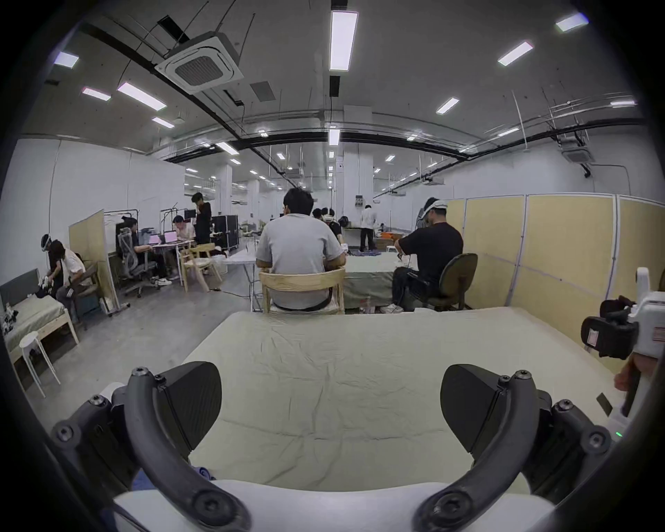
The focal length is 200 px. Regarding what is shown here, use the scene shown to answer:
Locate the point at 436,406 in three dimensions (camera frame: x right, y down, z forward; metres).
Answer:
(0.316, 0.424, 0.447)

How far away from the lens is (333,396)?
0.526 m

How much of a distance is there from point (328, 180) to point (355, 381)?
25.115ft

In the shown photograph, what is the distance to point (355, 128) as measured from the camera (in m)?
5.551

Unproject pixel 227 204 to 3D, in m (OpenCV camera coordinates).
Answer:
(-4.137, -2.464, 6.760)

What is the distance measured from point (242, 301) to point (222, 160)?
22.943 feet

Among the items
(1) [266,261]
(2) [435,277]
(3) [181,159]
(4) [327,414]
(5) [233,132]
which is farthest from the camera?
(3) [181,159]

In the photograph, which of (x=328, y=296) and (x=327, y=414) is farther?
(x=328, y=296)

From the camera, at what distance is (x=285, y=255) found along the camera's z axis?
1.078m

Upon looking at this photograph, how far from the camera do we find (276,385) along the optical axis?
1.834 feet

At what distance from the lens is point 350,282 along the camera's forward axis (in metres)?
1.964

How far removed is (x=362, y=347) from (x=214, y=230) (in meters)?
6.276

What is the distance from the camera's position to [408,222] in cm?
717.4

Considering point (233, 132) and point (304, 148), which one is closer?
point (233, 132)

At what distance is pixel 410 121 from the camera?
5.795m

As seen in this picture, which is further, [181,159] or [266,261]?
[181,159]

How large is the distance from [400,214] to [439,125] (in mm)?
4219

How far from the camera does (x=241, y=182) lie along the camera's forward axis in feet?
23.626

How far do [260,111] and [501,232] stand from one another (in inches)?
302.97

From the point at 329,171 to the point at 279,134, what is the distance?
2.509 m

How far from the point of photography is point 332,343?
814 mm

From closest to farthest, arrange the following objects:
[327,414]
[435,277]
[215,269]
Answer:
[327,414]
[435,277]
[215,269]

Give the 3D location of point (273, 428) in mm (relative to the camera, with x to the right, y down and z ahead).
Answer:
(-158, 433, 395)
